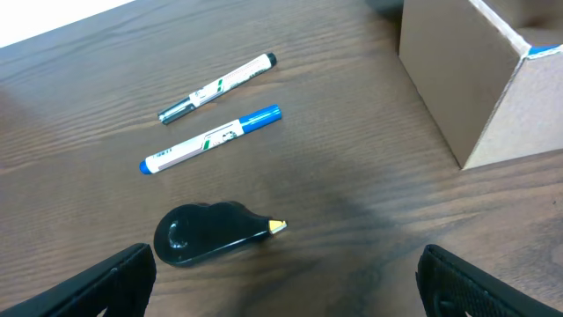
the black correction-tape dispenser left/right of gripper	left
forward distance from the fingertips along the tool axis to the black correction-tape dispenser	90 mm
